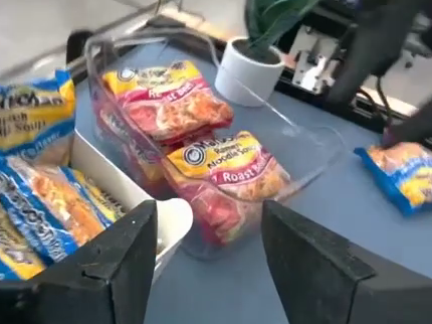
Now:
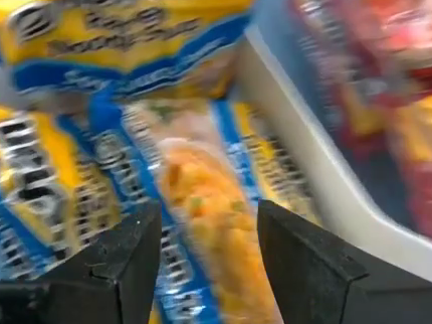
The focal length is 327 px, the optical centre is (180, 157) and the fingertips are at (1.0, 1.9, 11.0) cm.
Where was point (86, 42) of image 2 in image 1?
out of view
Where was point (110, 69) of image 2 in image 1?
out of view
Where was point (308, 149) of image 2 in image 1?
[122, 188]
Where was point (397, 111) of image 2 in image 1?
[162, 160]
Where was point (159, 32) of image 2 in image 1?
[23, 127]
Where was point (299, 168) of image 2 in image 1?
[117, 201]
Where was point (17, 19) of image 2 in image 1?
out of view
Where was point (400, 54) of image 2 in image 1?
[152, 133]
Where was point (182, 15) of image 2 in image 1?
[35, 118]
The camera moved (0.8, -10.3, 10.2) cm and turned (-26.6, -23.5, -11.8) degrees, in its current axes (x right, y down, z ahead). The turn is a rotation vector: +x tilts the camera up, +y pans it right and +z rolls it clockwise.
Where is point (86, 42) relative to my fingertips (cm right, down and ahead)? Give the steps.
Same point in image 1: out of view, so can't triangulate
Estimated depth ~ 12.0 cm
Right of the camera = (x - centre x) * depth / focal length = (86 - 180) * 12.0 / 327 = -3.4 cm
Down from the camera = (y - centre y) * depth / focal length = (42 - 157) * 12.0 / 327 = -4.2 cm
Offset = (right, down, depth) - fingertips = (-3.4, -4.2, 12.0) - (1.0, 1.9, 11.0) = (-4.4, -6.1, 1.0) cm
Between the fingers? no
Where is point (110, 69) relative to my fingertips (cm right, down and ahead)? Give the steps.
Same point in image 1: out of view, so can't triangulate
Estimated depth ~ 13.4 cm
Right of the camera = (x - centre x) * depth / focal length = (110 - 180) * 13.4 / 327 = -2.9 cm
Down from the camera = (y - centre y) * depth / focal length = (69 - 157) * 13.4 / 327 = -3.6 cm
Offset = (right, down, depth) - fingertips = (-2.9, -3.6, 13.4) - (1.0, 1.9, 11.0) = (-3.9, -5.5, 2.4) cm
Between the fingers? no
